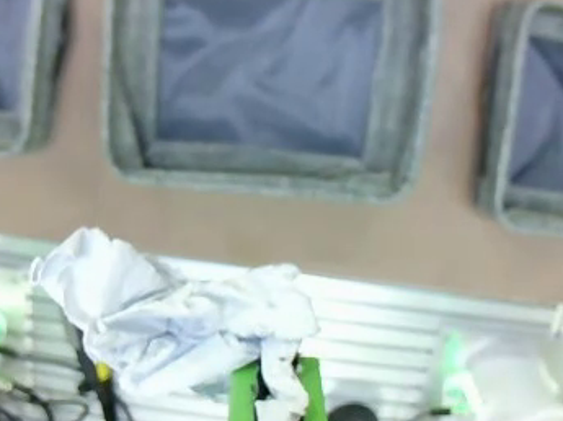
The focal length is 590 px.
- What distance is the point at (288, 152) from the camera at?
1: 23.5 inches
2: 36.5 inches
- 1
- In terms of distance to the camera, which is greater: the point at (425, 111) or the point at (129, 345)?
1: the point at (129, 345)
2: the point at (425, 111)
- 2
- Roughly how far is the point at (425, 111) from the point at (136, 345) in the actual scene?
1: 70.3 inches
2: 17.2 inches
3: 142.2 inches
4: 34.8 inches
- 2
- Give the depth of the point at (82, 392) relative to the camera.
1: 31.5 inches
2: 16.2 inches
3: 61.1 inches
- 1
